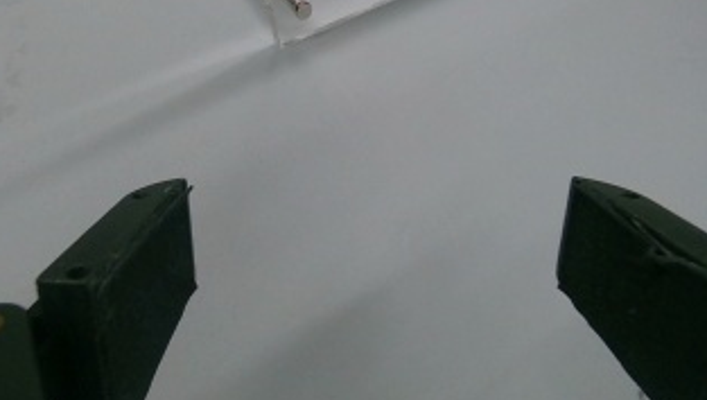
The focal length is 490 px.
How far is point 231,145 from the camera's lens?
187mm

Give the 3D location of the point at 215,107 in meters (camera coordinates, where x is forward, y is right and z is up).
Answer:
(0.199, -0.058, 0.039)

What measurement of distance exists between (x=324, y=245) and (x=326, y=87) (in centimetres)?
7.5

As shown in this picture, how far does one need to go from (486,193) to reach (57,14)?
0.764ft

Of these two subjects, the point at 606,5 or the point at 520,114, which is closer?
the point at 520,114

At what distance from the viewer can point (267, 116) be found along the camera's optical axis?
196 mm

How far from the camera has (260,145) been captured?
187 mm

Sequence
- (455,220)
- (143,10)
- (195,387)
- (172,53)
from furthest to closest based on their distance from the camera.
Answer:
(143,10)
(172,53)
(455,220)
(195,387)

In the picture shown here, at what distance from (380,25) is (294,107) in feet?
0.21

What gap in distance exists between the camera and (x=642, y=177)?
175 mm

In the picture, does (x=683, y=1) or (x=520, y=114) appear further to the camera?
(x=683, y=1)

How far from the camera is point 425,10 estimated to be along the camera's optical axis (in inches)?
9.13

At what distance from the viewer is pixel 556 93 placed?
19.8cm

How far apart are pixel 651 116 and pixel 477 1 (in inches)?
3.69

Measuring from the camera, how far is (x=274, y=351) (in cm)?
14.3

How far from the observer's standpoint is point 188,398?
13.6 cm

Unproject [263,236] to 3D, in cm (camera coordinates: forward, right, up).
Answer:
(16.5, -3.1, -1.2)

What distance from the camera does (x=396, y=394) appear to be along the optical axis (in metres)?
0.14

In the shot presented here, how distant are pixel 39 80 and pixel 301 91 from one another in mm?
123

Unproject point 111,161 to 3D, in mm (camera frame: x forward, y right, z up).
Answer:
(185, -95, 15)

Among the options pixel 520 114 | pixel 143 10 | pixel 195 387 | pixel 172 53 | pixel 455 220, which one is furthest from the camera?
pixel 143 10

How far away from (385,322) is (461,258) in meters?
0.03

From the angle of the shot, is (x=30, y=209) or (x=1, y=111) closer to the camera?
(x=30, y=209)
